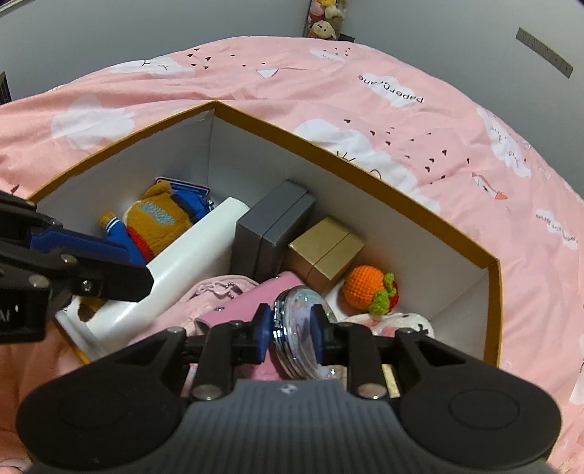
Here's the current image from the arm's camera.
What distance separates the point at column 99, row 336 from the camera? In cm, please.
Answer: around 13.3 cm
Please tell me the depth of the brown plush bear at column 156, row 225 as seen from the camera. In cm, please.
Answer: around 20.0 cm
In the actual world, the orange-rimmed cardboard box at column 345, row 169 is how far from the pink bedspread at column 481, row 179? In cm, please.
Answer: around 36.0 cm
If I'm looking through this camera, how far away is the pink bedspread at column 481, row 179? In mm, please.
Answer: around 413 mm
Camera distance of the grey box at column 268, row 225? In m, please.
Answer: around 0.205 m
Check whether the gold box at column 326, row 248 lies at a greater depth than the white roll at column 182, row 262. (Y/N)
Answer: Y
